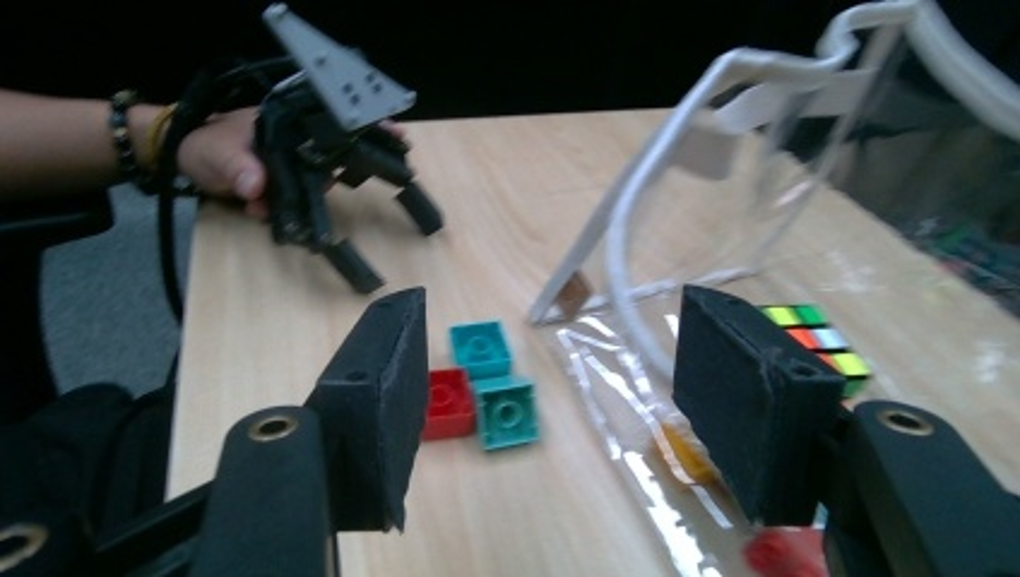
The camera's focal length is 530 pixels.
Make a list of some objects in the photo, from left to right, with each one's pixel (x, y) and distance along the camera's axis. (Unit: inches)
1. beaded bracelet: [123, 135]; 14.3 in
2. red object: [451, 412]; 10.9 in
3. teal toy block: [482, 349]; 12.3 in
4. teal toy block: [506, 414]; 11.1 in
5. yellow object: [682, 448]; 11.0 in
6. Rubik's cube: [807, 323]; 11.7 in

